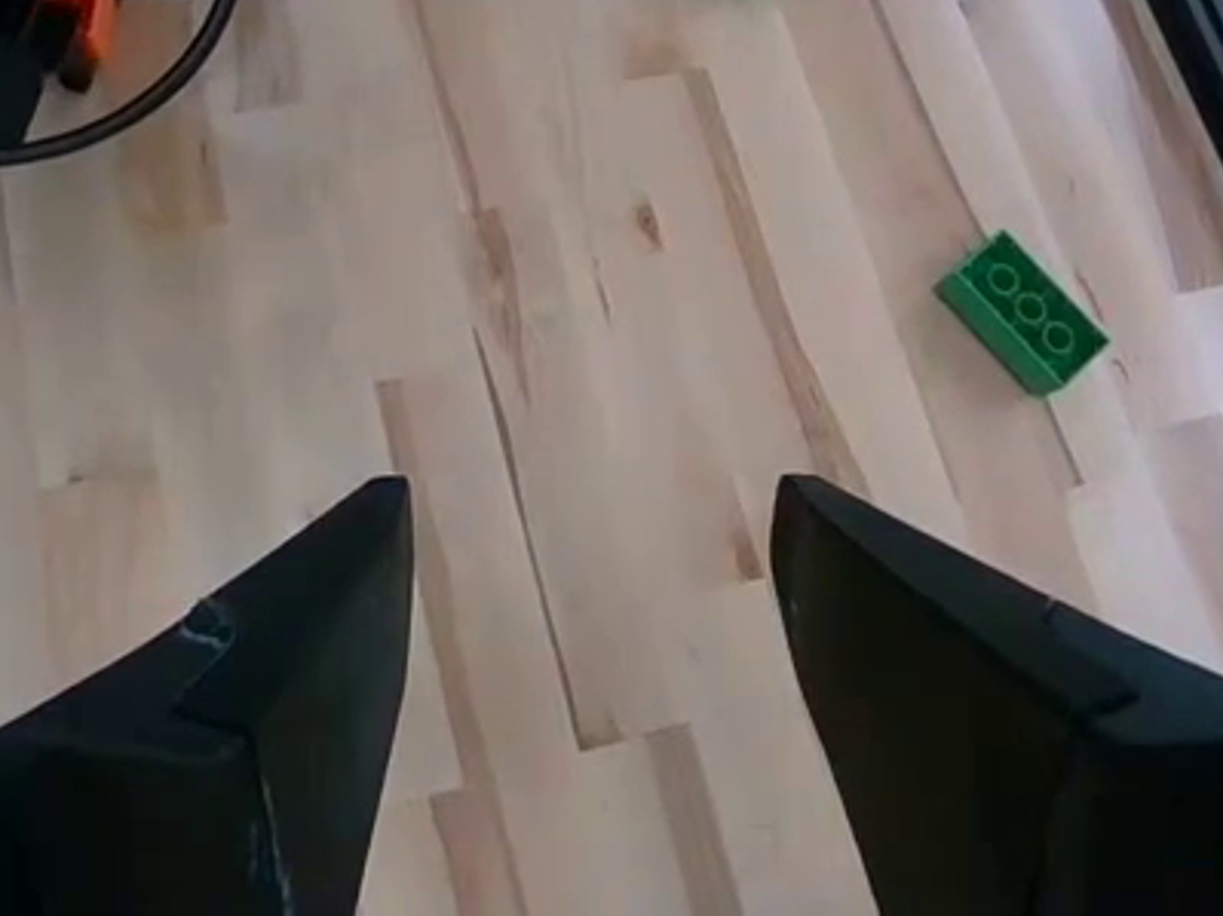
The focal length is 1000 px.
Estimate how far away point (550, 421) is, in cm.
40.1
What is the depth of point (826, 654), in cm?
9.3
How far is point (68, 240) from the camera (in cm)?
40.3
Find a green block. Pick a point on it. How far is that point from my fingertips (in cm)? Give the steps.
Where the fingertips would meet: pixel (620, 526), depth ≈ 10.9 cm
Green block: pixel (1000, 292), depth ≈ 41.1 cm
Forward = object depth - fingertip depth = 41.1 - 10.9 = 30.2 cm
Right of the fingertips ≈ 18.7 cm
Down from the fingertips ≈ -4.5 cm
Total distance = √(forward² + right² + down²) = √(30.2² + 18.7² + (-4.5)²) = 35.8 cm
